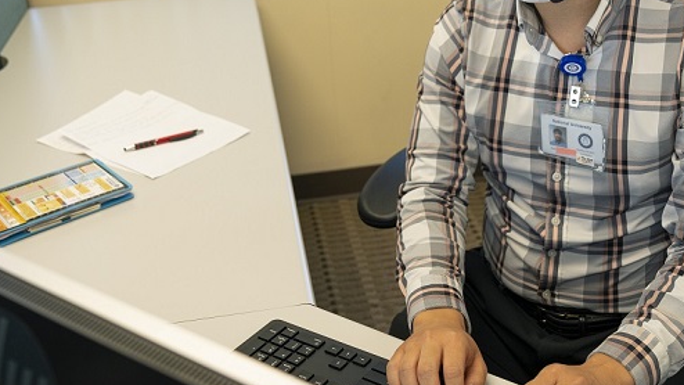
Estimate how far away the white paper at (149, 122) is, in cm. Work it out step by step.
Opposite edges: (39, 141), (248, 129)
Actual size across the line of sight ≈ 37.0 cm
Apparent size = sqrt((248 - 39)^2 + (141 - 129)^2) = 209 px
Focal length ≈ 870 px
Distance = focal length * actual size / apparent size = 870 * 37.0 / 209 = 154.0 cm
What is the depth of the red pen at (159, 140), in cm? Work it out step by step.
Opposite edges: (125, 149), (202, 131)
Actual size across the line of sight ≈ 13.8 cm
Apparent size = sqrt((202 - 125)^2 + (149 - 131)^2) = 79 px
Distance = focal length * actual size / apparent size = 870 * 13.8 / 79 = 152.0 cm
